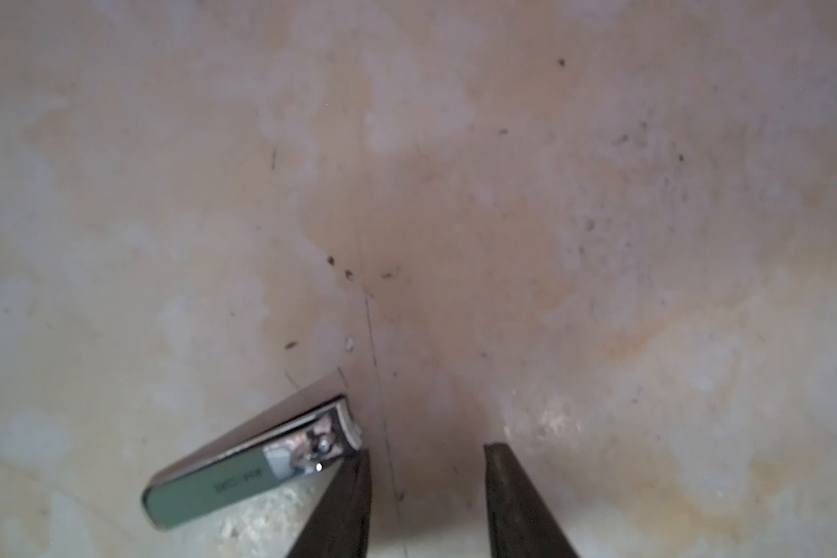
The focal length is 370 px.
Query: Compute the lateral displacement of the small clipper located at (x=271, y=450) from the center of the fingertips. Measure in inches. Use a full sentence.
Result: For the fingers to line up with the small clipper located at (x=271, y=450), the hand should shift 1.6 inches to the left.
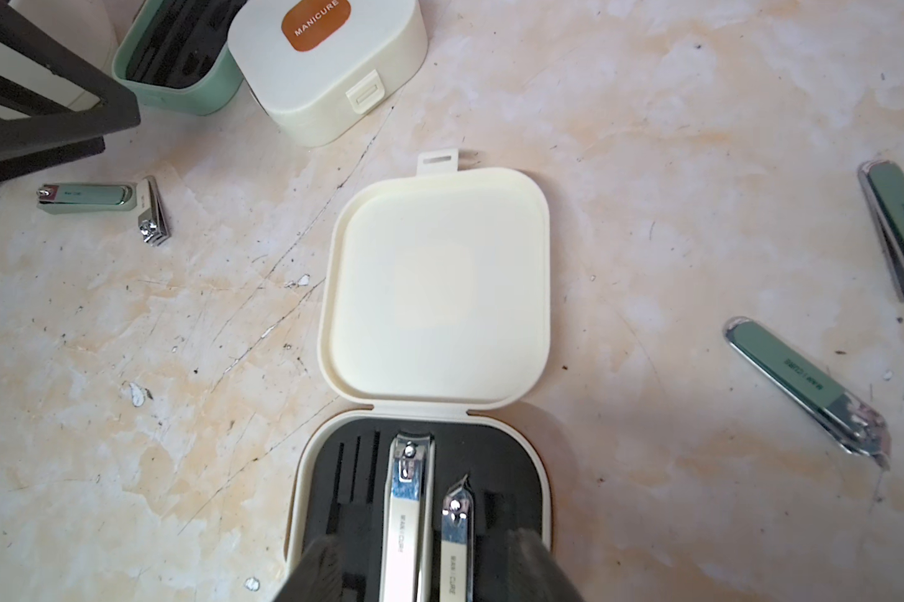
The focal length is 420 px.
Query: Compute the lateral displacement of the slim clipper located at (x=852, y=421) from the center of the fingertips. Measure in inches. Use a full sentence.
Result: For the fingers to line up with the slim clipper located at (x=852, y=421), the hand should shift 6.0 inches to the right.
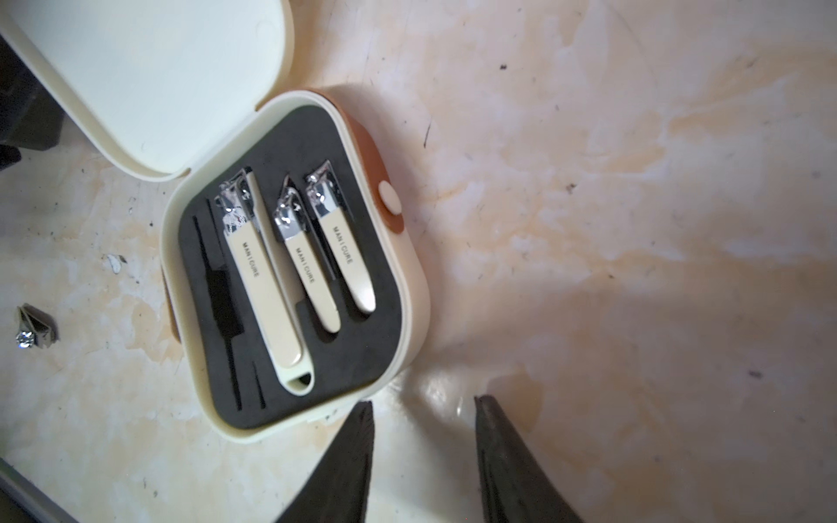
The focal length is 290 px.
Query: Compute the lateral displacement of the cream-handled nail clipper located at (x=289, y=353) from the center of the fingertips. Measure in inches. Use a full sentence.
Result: For the fingers to line up with the cream-handled nail clipper located at (x=289, y=353), the hand should shift 2.0 inches to the left.
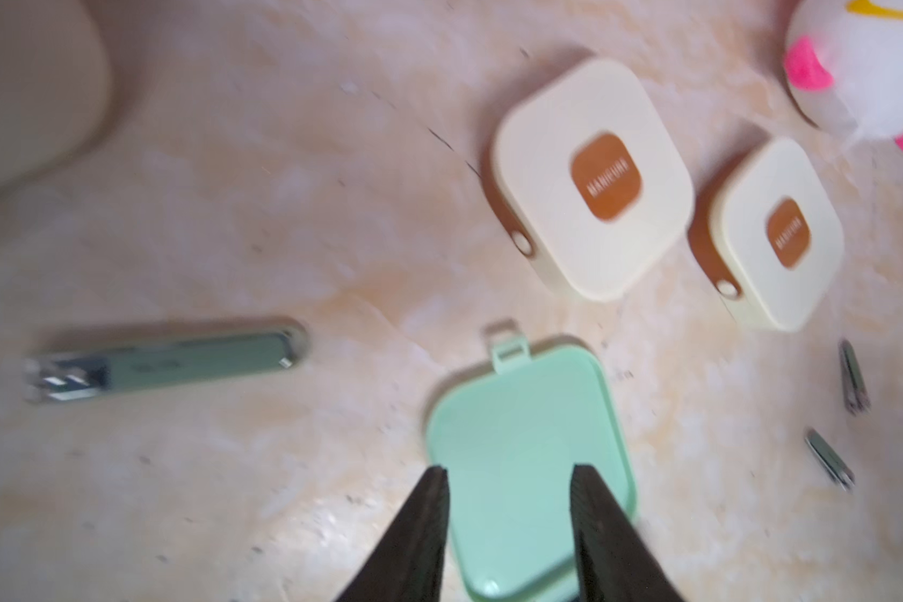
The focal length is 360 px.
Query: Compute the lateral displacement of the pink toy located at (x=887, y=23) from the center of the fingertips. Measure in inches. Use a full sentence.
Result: For the fingers to line up with the pink toy located at (x=887, y=23), the hand should shift 9.4 inches to the right.
